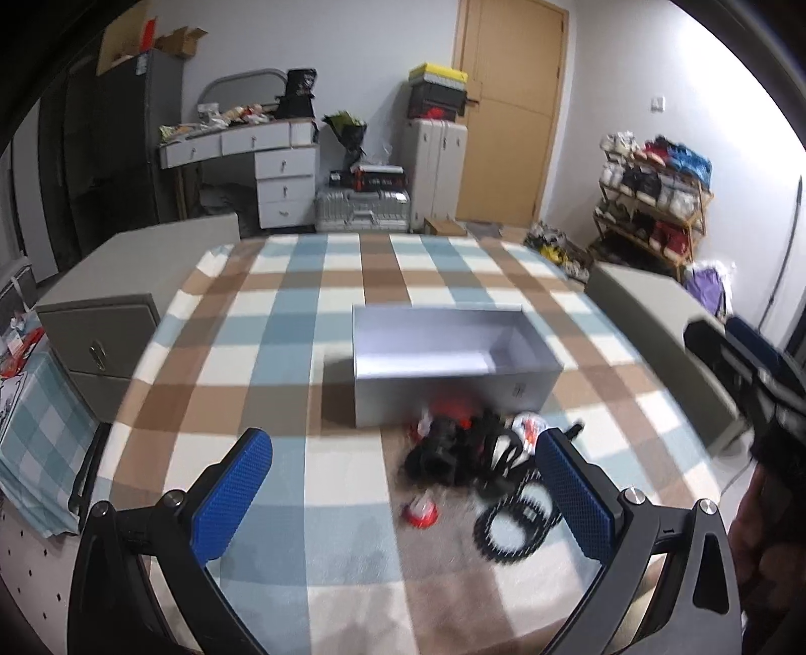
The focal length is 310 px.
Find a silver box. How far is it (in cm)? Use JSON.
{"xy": [415, 357], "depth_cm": 33.3}
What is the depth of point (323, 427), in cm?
25.5
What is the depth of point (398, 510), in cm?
20.4
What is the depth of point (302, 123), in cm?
127.9
